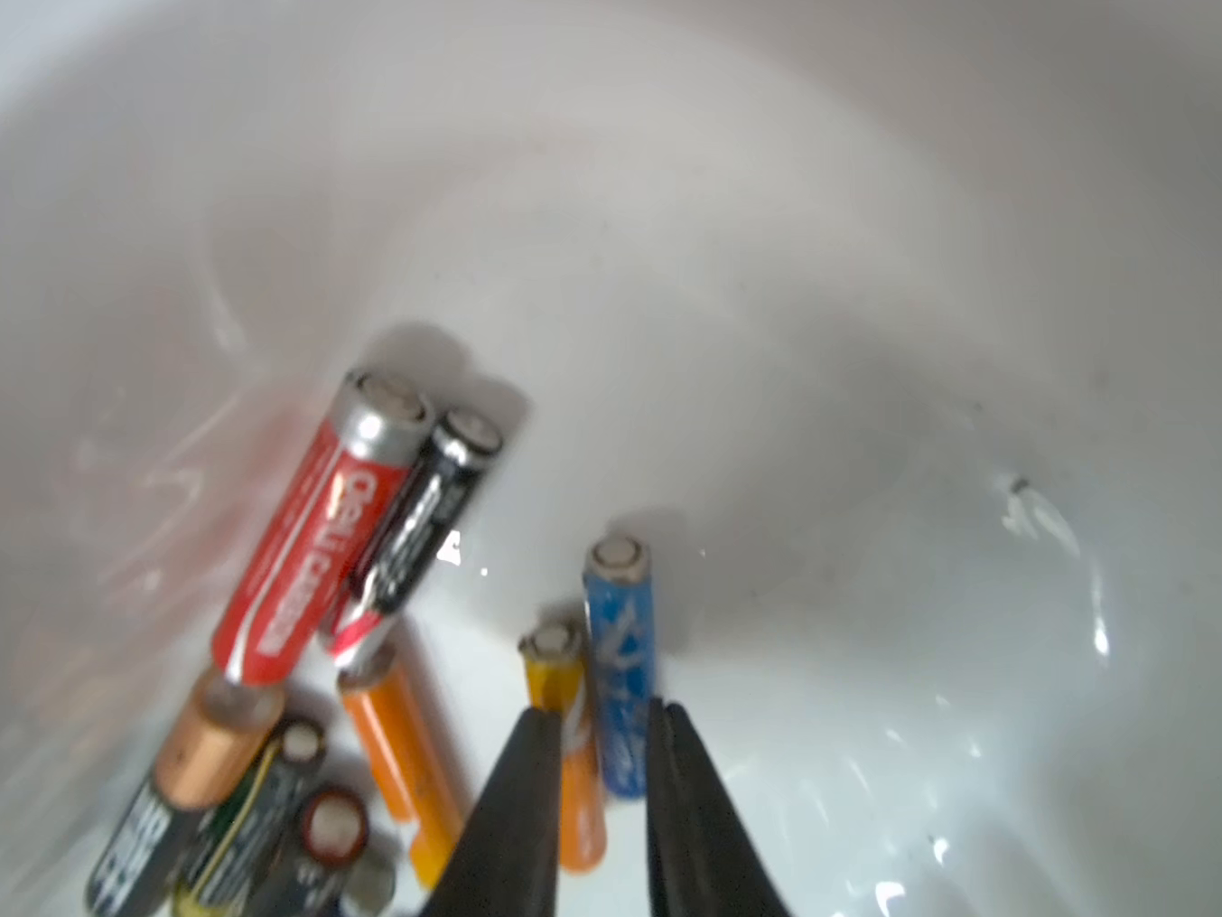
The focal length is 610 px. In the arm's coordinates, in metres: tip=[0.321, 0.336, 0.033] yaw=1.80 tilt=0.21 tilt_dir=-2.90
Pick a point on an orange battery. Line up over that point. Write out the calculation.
Orange battery: at (555, 648)
Going straight down, the gripper lands at: (609, 698)
Gap right in the image ≈ -0.009 m
Gap up in the image ≈ 0.008 m
Image right, in the arm's axes = (cos(yaw), sin(yaw)) = (cos(1.80), sin(1.80)) = (-0.227, 0.974)
Image up, in the arm's axes = (-sin(yaw), cos(yaw)) = (-0.974, -0.227)
Move = gap right × image right + gap up × image up = -0.009 × (-0.227, 0.974) + 0.008 × (-0.974, -0.227) = (-0.006, -0.011) m
Goal = tip + move = (0.321, 0.336) + (-0.006, -0.011) = (0.315, 0.325) m
Distance to move = √((-0.006)² + (-0.011)²) = 0.013 m
Lined up to begin with (within 0.02 m)? 0.013 < 0.02, so yes
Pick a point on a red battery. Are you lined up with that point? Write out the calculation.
Red battery: at (374, 429)
Going straight down, the gripper lands at: (609, 698)
Gap right in the image ≈ -0.033 m
Gap up in the image ≈ 0.047 m
Image right, in the arm's axes = (cos(yaw), sin(yaw)) = (cos(1.80), sin(1.80)) = (-0.227, 0.974)
Image up, in the arm's axes = (-sin(yaw), cos(yaw)) = (-0.974, -0.227)
Move = gap right × image right + gap up × image up = -0.033 × (-0.227, 0.974) + 0.047 × (-0.974, -0.227) = (-0.038, -0.043) m
Goal = tip + move = (0.321, 0.336) + (-0.038, -0.043) = (0.283, 0.293) m
Distance to move = √((-0.038)² + (-0.043)²) = 0.057 m
Lined up (within 0.02 m)? 0.057 ≥ 0.02, so no
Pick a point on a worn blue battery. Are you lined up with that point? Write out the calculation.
Worn blue battery: at (614, 576)
Going straight down, the gripper lands at: (609, 698)
Gap right in the image ≈ 0.000 m
Gap up in the image ≈ 0.024 m
Image right, in the arm's axes = (cos(yaw), sin(yaw)) = (cos(1.80), sin(1.80)) = (-0.227, 0.974)
Image up, in the arm's axes = (-sin(yaw), cos(yaw)) = (-0.974, -0.227)
Move = gap right × image right + gap up × image up = 0.000 × (-0.227, 0.974) + 0.024 × (-0.974, -0.227) = (-0.023, -0.005) m
Goal = tip + move = (0.321, 0.336) + (-0.023, -0.005) = (0.298, 0.331) m
Distance to move = √((-0.023)² + (-0.005)²) = 0.024 m
Lined up (within 0.02 m)? 0.024 ≥ 0.02, so no
